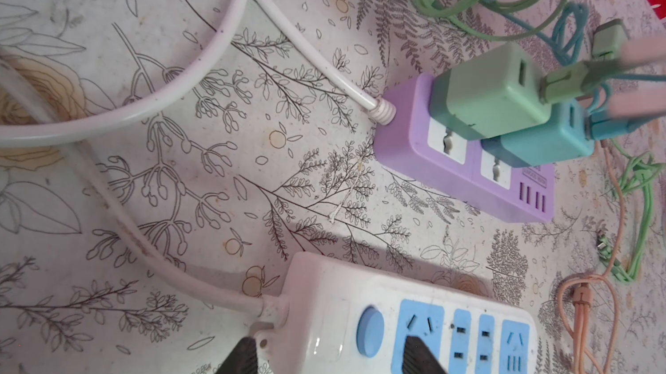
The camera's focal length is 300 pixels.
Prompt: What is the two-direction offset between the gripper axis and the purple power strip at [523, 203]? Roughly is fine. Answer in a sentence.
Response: To center the purple power strip at [523, 203] on the tool axis, the gripper moves 14 cm to the right and 2 cm down.

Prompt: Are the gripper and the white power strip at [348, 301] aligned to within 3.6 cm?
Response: Yes

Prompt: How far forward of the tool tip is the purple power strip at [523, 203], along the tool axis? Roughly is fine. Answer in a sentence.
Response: The axial distance from the jaws to the purple power strip at [523, 203] is 12 cm.

